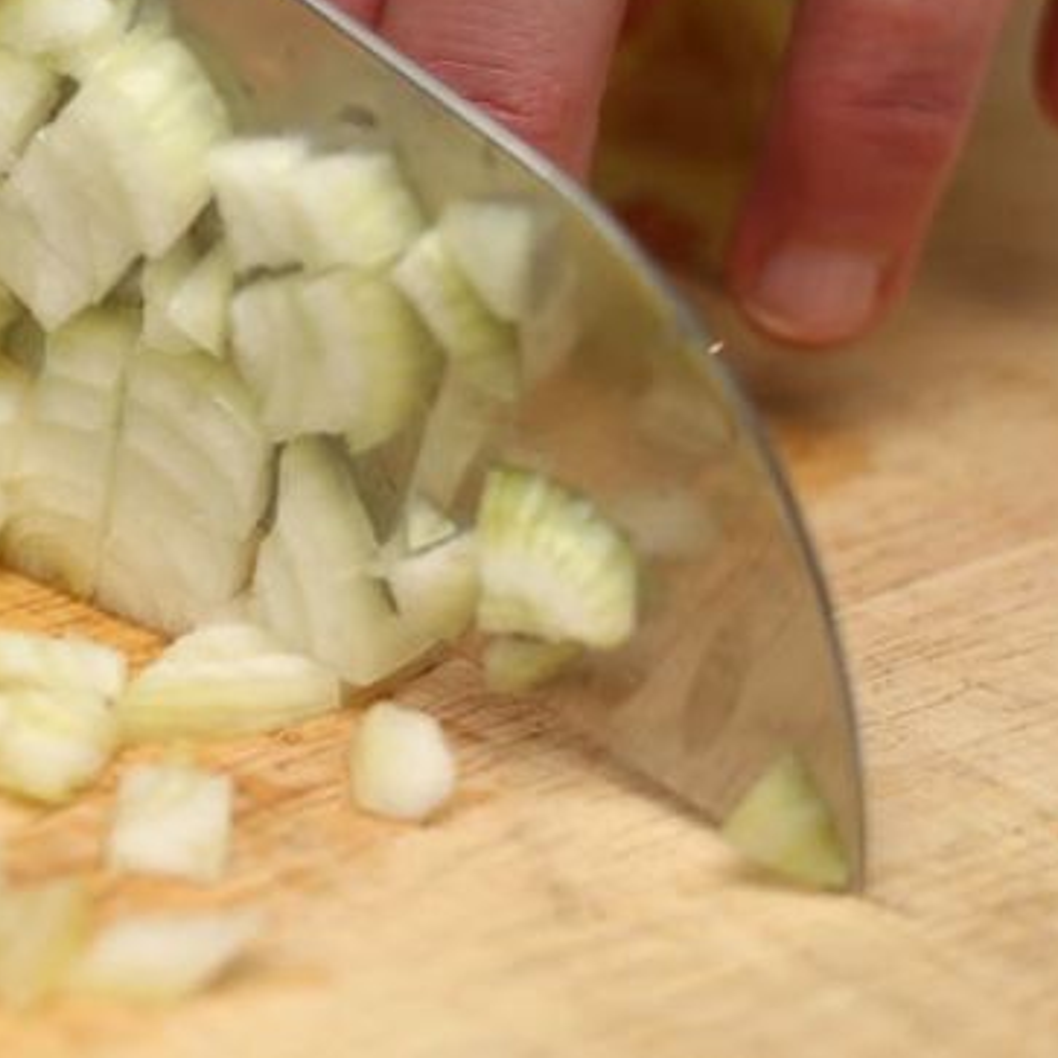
Q1. Depth to the diced onion piece at (182, 494), please. No need to be exact. Tell me briefly.
A1. That's 0.38 metres.

